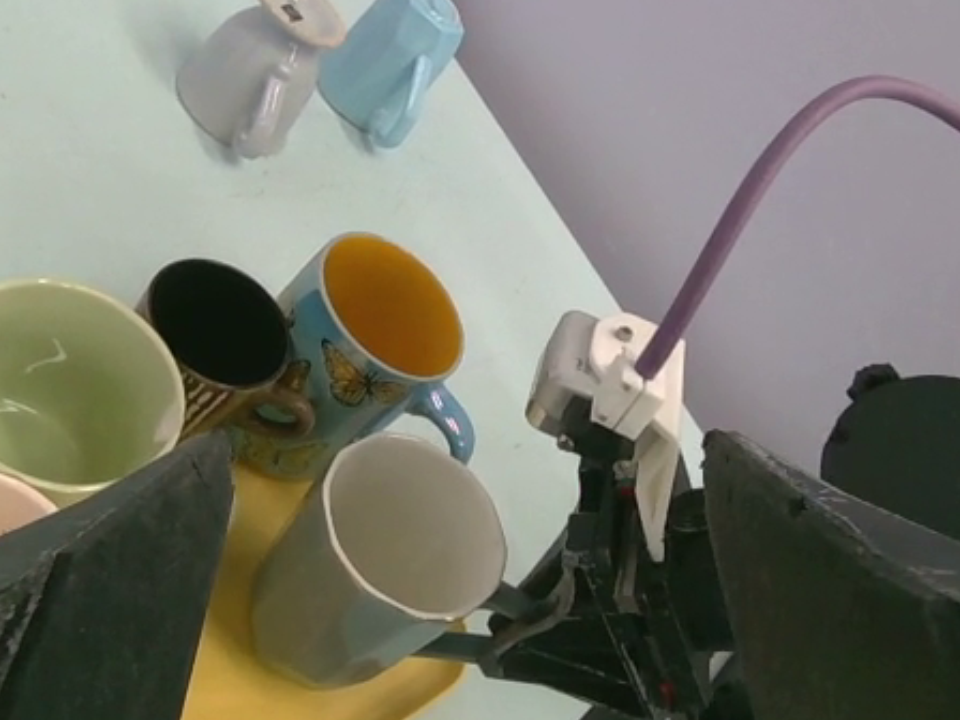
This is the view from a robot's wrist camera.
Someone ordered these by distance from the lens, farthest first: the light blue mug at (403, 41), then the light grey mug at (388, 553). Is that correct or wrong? correct
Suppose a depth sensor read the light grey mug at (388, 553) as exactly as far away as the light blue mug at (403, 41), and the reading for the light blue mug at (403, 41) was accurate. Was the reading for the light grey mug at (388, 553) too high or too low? too high
